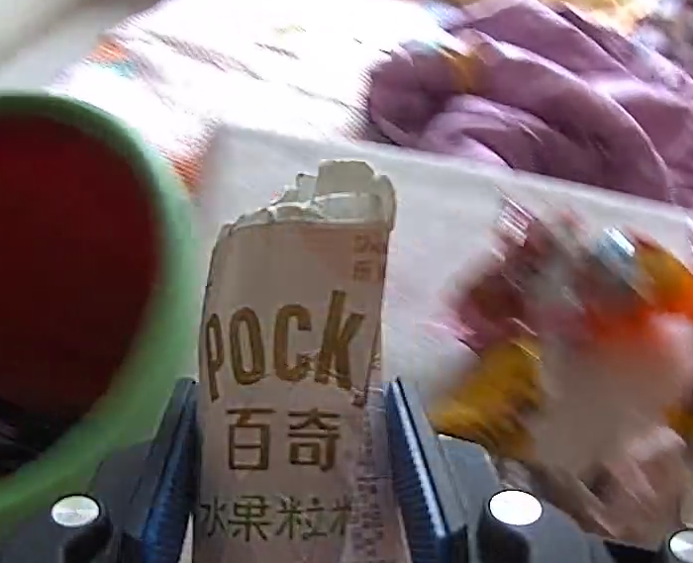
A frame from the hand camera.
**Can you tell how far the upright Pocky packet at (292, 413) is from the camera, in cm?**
~9.7 centimetres

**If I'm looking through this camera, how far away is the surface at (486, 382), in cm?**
~28.0 centimetres

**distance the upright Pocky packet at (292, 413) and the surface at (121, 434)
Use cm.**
~11.4 centimetres

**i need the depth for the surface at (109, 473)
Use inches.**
~3.4 inches

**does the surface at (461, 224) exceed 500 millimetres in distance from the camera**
no

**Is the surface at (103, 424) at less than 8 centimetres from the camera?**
no

